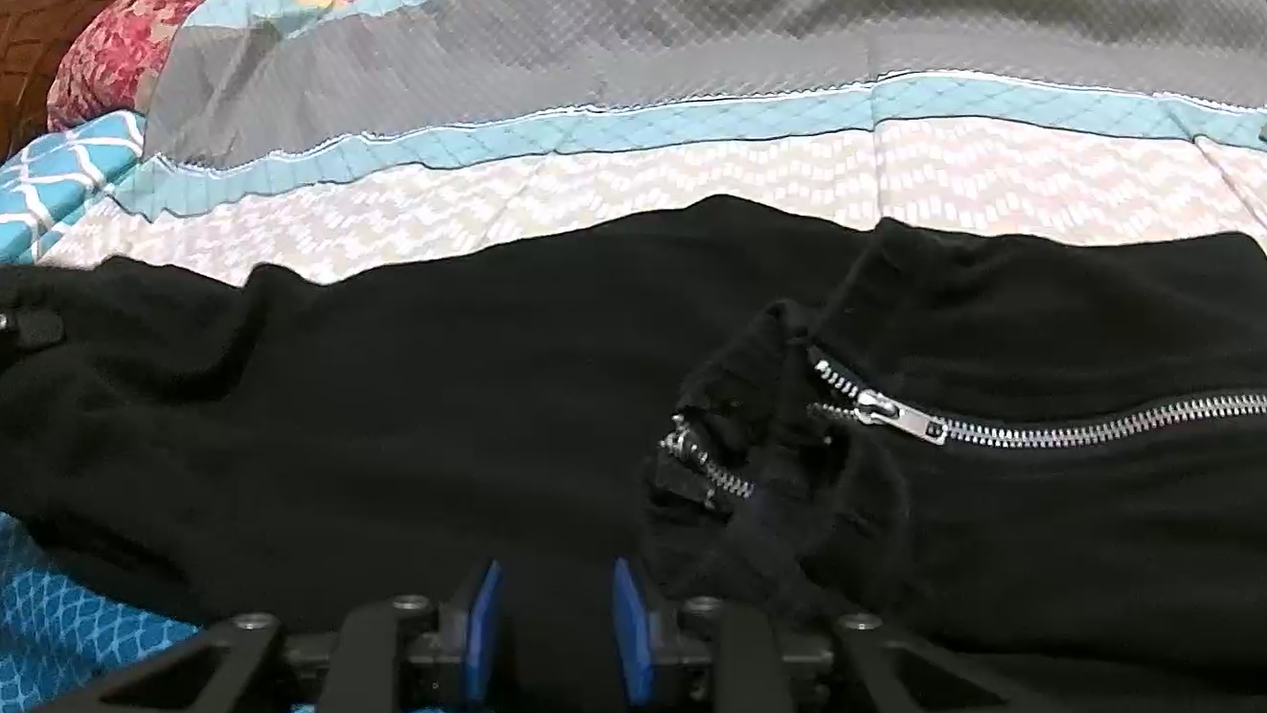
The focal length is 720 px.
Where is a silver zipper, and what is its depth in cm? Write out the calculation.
Pixel: (681, 443)
Edges: (671, 430), (742, 499)
Size in pixels = sqrt((742 - 671)**2 + (499 - 430)**2) = 99 px
Actual size ~ 2.8 cm
Depth = focal length * actual size / size in pixels = 720 * 2.8 / 99 = 20.4 cm
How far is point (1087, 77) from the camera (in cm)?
38.5
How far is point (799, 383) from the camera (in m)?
0.201
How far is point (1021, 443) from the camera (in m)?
0.163
